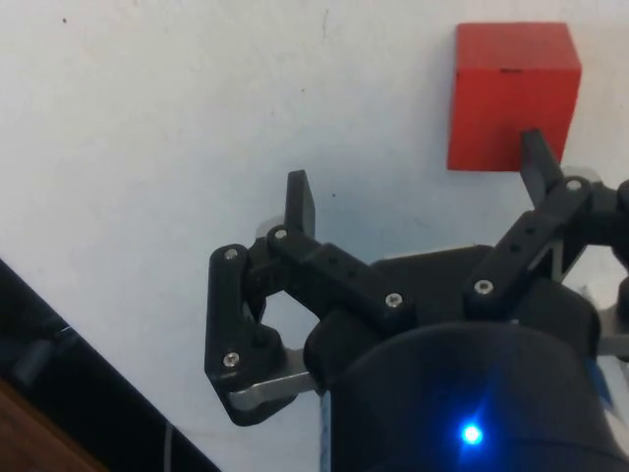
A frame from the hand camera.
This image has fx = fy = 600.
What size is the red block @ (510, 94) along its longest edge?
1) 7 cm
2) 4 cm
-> 1
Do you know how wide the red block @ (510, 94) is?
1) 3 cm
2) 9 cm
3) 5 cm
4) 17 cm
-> 3
